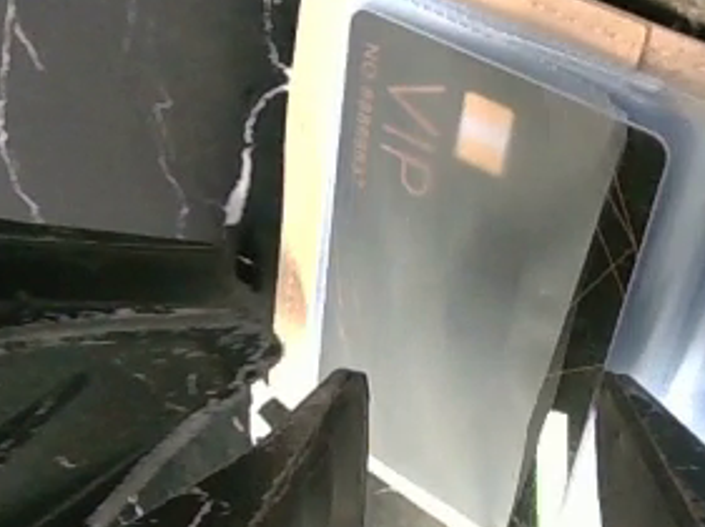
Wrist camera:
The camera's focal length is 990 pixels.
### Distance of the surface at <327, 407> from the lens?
Looks like 12.7 centimetres.

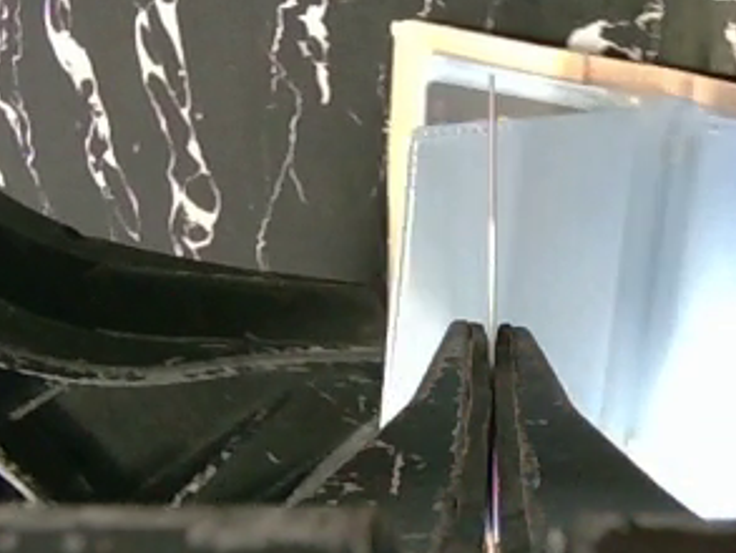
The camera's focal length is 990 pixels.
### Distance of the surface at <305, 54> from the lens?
Looks like 27.3 centimetres.

